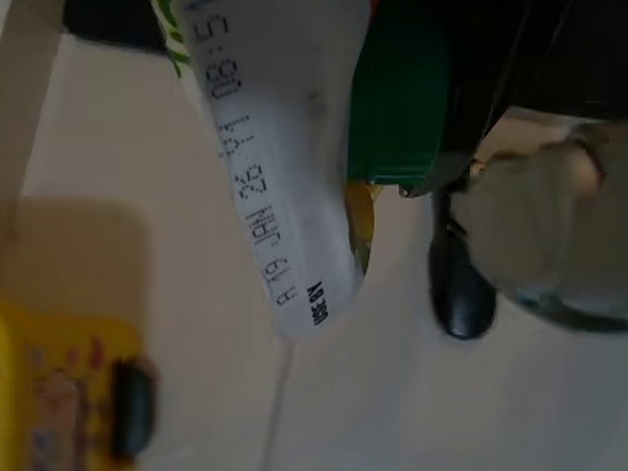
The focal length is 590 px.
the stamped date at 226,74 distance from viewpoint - 7.3 cm
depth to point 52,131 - 61.7 cm
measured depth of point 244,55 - 7.3 cm
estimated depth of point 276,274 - 7.7 cm
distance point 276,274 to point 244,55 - 2.8 cm
